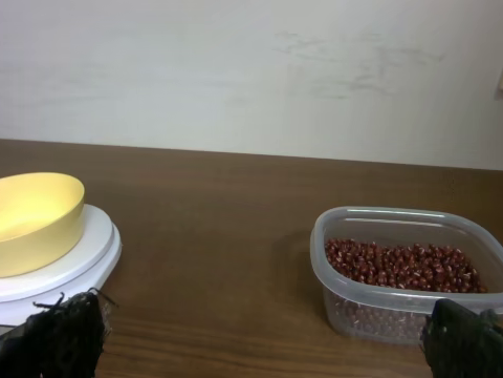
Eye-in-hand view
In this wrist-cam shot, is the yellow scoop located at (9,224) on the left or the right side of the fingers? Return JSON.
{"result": "left"}
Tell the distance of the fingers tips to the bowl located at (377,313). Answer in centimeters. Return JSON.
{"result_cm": 19}
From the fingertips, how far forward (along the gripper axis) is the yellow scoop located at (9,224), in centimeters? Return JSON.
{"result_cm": 22}
